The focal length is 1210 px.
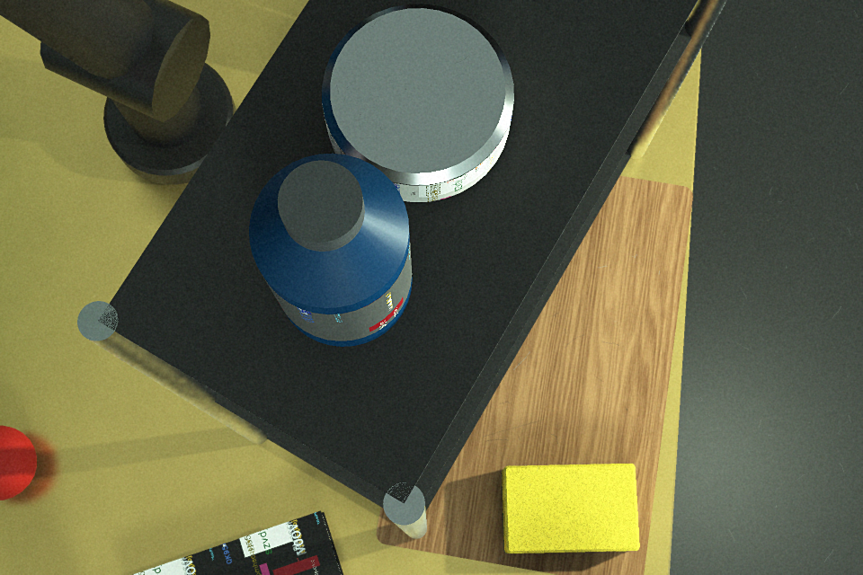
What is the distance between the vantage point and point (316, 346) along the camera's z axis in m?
0.54

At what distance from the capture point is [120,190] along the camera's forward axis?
1.10 metres

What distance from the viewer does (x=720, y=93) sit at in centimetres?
196.2

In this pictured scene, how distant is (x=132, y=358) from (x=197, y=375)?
7.1 centimetres

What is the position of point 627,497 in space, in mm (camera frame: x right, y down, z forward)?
(163, 175, 1006)

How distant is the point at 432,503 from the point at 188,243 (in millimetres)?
544

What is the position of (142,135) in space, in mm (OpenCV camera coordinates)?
(-251, -132, 1049)

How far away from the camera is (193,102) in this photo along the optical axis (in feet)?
3.39

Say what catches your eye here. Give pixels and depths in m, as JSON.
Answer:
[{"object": "sponge", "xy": [570, 508], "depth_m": 1.004}, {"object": "bottle", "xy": [333, 248], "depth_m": 0.431}]

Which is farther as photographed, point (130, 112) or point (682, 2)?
point (130, 112)

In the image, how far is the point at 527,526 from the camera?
1000 millimetres

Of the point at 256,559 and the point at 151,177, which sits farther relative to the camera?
the point at 151,177

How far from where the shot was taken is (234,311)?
542 mm

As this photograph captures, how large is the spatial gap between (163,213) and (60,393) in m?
0.18

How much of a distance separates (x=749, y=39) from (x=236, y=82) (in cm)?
113.2

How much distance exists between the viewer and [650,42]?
57.1 cm

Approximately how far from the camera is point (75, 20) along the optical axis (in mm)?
771

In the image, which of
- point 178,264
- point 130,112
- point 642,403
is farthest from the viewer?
point 642,403
